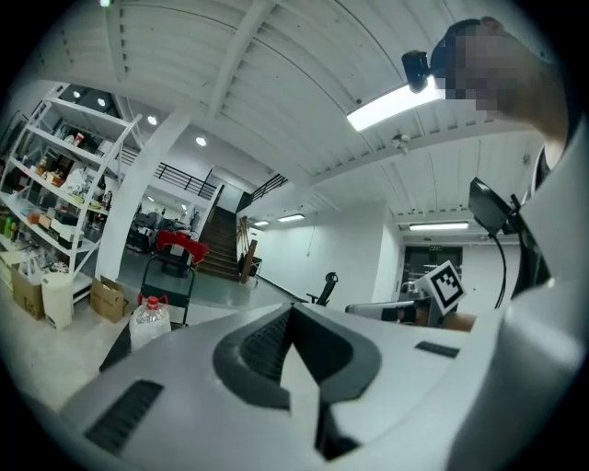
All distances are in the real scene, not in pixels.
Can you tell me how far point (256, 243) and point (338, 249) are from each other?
2251 millimetres

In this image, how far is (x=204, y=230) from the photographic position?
10.294 ft

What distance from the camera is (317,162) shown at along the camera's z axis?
2.180 m

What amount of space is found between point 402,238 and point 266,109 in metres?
4.816

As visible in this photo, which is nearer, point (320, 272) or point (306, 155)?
point (306, 155)

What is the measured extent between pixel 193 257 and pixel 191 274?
0.889 metres

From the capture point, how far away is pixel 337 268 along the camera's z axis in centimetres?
294.9

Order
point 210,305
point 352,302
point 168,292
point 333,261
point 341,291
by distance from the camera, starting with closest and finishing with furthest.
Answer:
1. point 168,292
2. point 210,305
3. point 352,302
4. point 341,291
5. point 333,261

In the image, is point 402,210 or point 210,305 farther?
point 402,210

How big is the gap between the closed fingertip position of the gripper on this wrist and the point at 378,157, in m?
2.100

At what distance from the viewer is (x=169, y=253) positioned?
224.7 centimetres

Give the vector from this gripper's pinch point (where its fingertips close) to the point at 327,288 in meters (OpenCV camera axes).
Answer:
(0.499, 0.718, 1.804)

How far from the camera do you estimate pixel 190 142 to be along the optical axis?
5305mm

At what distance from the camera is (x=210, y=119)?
1.458m

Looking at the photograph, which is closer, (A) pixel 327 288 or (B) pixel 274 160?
(A) pixel 327 288

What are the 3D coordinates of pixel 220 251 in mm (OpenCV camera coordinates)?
(-2323, 525, 4196)

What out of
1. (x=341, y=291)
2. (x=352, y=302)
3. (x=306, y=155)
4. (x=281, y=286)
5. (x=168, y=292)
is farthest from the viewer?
(x=281, y=286)

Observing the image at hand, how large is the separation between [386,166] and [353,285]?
7.178ft

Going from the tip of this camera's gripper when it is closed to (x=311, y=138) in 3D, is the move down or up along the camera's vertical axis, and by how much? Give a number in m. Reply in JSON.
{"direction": "up", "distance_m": 1.435}

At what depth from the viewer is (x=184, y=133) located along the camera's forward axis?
4762mm

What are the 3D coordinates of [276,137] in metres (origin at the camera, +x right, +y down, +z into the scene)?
(-0.239, -1.499, 1.861)

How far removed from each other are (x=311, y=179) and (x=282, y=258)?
2.889 meters

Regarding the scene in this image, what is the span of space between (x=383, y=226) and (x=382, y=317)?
111.65 inches

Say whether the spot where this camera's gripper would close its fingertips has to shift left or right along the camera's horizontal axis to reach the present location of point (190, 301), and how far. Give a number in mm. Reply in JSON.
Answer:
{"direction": "left", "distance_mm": 1372}

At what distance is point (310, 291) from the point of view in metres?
3.306

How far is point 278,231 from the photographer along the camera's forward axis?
18.107 ft

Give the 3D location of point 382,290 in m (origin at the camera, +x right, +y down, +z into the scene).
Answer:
(1.843, 1.125, 2.449)
